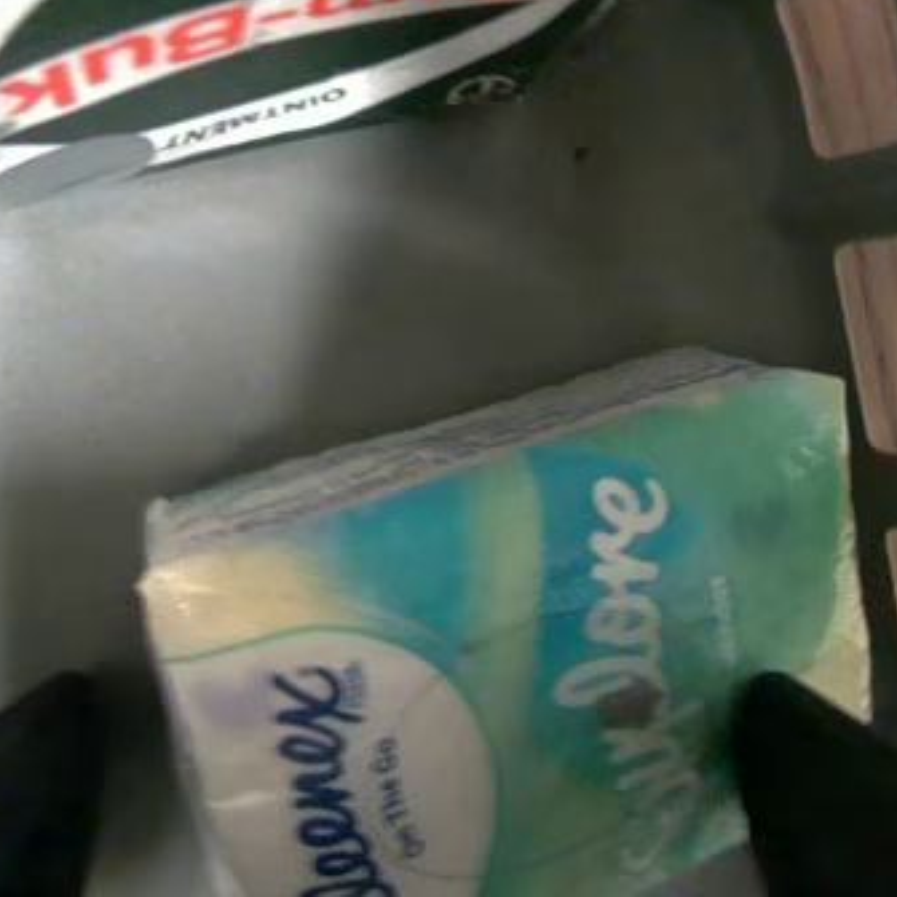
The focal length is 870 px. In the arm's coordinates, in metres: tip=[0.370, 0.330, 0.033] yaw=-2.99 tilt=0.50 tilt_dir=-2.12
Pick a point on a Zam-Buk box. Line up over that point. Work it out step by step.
Zam-Buk box: pixel (271, 54)
Spot straight below the gripper: (402, 723)
Error right in the picture ≈ -0.017 m
Error up in the picture ≈ 0.064 m
Picture right, in the arm's axes = (cos(yaw), sin(yaw)) = (cos(-2.99), sin(-2.99)) = (-0.989, -0.151)
Picture up, in the arm's axes = (-sin(yaw), cos(yaw)) = (0.151, -0.989)
Move = error right · picture right + error up · picture up = -0.017 · (-0.989, -0.151) + 0.064 · (0.151, -0.989) = (0.026, -0.061) m
New position = tip + move = (0.370, 0.330) + (0.026, -0.061) = (0.396, 0.269) m
Distance to move = √(0.026² + (-0.061)²) = 0.066 m
Lined up already (within 0.02 m)? 0.066 ≥ 0.02, so no
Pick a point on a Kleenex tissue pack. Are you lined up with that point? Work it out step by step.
Kleenex tissue pack: pixel (515, 633)
Spot straight below the gripper: (402, 723)
Error right in the picture ≈ 0.005 m
Error up in the picture ≈ 0.015 m
Picture right, in the arm's axes = (cos(yaw), sin(yaw)) = (cos(-2.99), sin(-2.99)) = (-0.989, -0.151)
Picture up, in the arm's axes = (-sin(yaw), cos(yaw)) = (0.151, -0.989)
Move = error right · picture right + error up · picture up = 0.005 · (-0.989, -0.151) + 0.015 · (0.151, -0.989) = (-0.003, -0.016) m
New position = tip + move = (0.370, 0.330) + (-0.003, -0.016) = (0.367, 0.314) m
Distance to move = √((-0.003)² + (-0.016)²) = 0.016 m
Lined up (within 0.02 m)? 0.016 < 0.02, so yes
